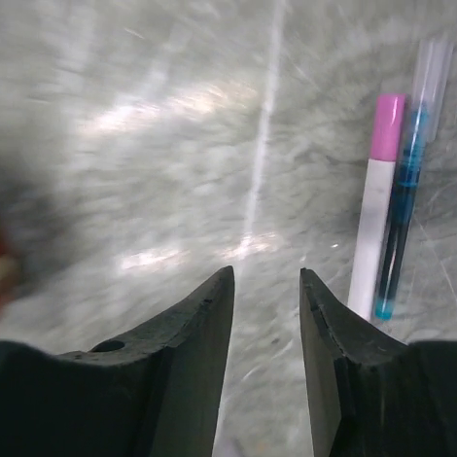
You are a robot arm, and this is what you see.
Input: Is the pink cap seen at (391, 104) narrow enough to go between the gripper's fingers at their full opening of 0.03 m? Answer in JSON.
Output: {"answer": true}
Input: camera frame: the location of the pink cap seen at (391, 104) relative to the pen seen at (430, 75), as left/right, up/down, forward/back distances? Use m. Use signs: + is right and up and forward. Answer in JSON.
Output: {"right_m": -0.02, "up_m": -0.01, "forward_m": 0.00}
